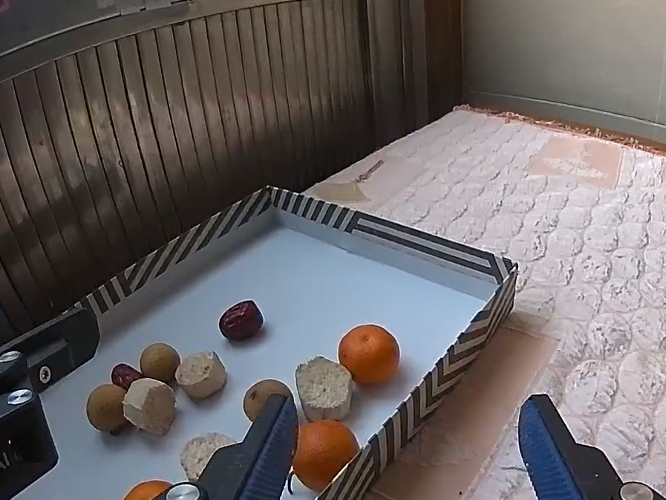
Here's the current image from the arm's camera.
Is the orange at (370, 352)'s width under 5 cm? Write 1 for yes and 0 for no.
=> 1
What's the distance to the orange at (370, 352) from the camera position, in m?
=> 0.23 m
